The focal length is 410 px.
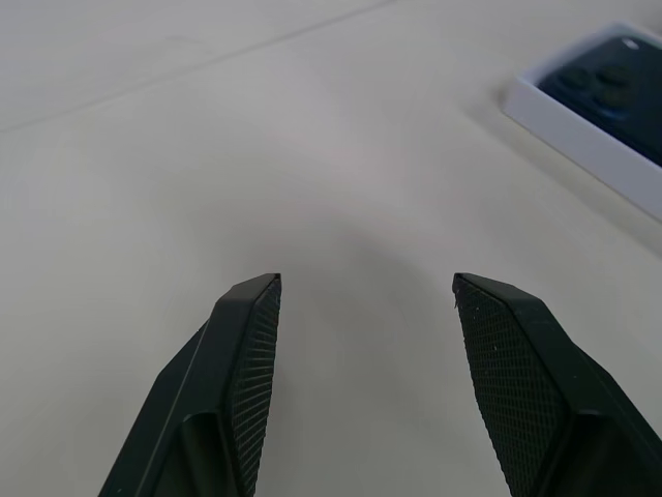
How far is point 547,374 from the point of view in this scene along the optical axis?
0.201ft

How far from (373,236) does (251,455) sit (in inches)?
4.03

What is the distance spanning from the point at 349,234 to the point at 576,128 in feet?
0.404

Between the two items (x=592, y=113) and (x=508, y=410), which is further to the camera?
(x=592, y=113)

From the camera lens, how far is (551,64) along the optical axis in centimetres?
20.8

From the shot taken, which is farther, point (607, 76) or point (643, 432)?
point (607, 76)

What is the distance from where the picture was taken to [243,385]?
6.5 centimetres

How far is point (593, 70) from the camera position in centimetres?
20.5

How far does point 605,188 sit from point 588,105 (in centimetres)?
4.2

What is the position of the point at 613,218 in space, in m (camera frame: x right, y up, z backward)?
(0.122, 0.014, -0.173)

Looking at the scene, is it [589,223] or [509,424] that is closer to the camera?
[509,424]

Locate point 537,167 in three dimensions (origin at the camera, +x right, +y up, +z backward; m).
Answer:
(0.096, 0.039, -0.187)

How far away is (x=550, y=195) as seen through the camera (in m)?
0.179

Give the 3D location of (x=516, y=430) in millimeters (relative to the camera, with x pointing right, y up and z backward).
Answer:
(32, -31, -69)

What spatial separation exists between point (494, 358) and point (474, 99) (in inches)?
6.65

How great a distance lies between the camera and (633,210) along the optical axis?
17.6 centimetres

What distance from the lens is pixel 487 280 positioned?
9.2 centimetres

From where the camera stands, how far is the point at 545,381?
6.1 cm

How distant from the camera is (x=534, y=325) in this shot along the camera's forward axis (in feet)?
0.226

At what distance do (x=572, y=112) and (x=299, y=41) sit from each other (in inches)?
5.89

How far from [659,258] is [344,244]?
130 millimetres
